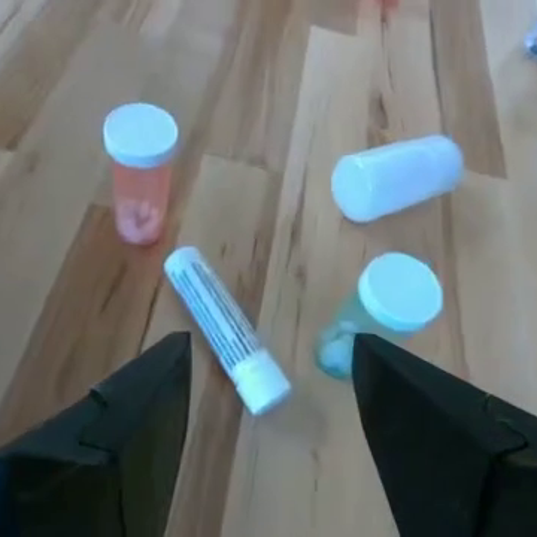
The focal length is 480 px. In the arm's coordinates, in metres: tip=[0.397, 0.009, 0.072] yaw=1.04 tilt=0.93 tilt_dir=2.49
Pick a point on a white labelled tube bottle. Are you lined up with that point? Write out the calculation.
White labelled tube bottle: pixel (249, 364)
Where the gripper would land if lowered straight down: (228, 445)
Gap right in the image ≈ 0.006 m
Gap up in the image ≈ 0.028 m
Image right, in the arm's axes = (cos(yaw), sin(yaw)) = (cos(1.04), sin(1.04)) = (0.506, 0.862)
Image up, in the arm's axes = (-sin(yaw), cos(yaw)) = (-0.862, 0.506)
Move = gap right × image right + gap up × image up = 0.006 × (0.506, 0.862) + 0.028 × (-0.862, 0.506) = (-0.021, 0.019) m
New position = tip + move = (0.397, 0.009) + (-0.021, 0.019) = (0.376, 0.028) m
Length of the move = √((-0.021)² + 0.019²) = 0.028 m
Lined up (within 0.02 m)? 0.028 ≥ 0.02, so no
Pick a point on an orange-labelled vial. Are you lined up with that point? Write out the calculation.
Orange-labelled vial: pixel (139, 132)
Where the gripper would land if lowered straight down: (228, 445)
Gap right in the image ≈ -0.042 m
Gap up in the image ≈ 0.091 m
Image right, in the arm's axes = (cos(yaw), sin(yaw)) = (cos(1.04), sin(1.04)) = (0.506, 0.862)
Image up, in the arm's axes = (-sin(yaw), cos(yaw)) = (-0.862, 0.506)
Move = gap right × image right + gap up × image up = -0.042 × (0.506, 0.862) + 0.091 × (-0.862, 0.506) = (-0.100, 0.010) m
New position = tip + move = (0.397, 0.009) + (-0.100, 0.010) = (0.297, 0.019) m
Length of the move = √((-0.100)² + 0.010²) = 0.100 m
Lined up (within 0.02 m)? 0.100 ≥ 0.02, so no
